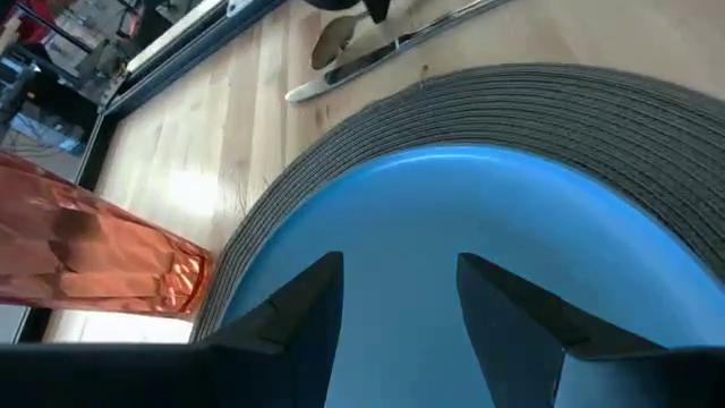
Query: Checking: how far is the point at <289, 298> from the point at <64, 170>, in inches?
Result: 179 in
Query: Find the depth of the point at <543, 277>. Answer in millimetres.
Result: I'd estimate 171 mm.
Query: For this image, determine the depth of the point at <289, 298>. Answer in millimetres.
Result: Looks like 74 mm.
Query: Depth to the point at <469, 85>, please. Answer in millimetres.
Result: Looks like 239 mm.
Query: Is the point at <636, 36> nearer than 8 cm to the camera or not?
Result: no
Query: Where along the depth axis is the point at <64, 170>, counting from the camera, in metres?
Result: It's 3.54 m away.
